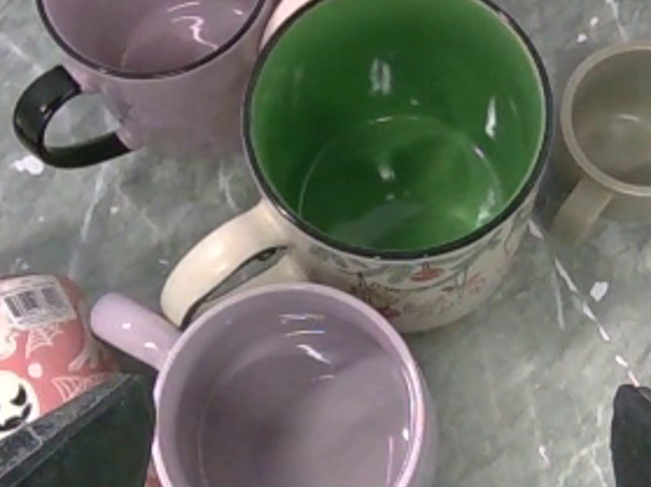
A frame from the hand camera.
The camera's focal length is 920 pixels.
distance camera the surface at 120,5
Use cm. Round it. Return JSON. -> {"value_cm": 40}
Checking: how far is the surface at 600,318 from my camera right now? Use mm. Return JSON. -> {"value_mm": 380}
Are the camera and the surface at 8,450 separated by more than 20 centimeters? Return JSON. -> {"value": false}
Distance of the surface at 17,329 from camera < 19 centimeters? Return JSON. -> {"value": false}
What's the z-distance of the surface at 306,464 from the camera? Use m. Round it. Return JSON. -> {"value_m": 0.37}
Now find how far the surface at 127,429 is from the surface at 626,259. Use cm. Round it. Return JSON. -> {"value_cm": 30}
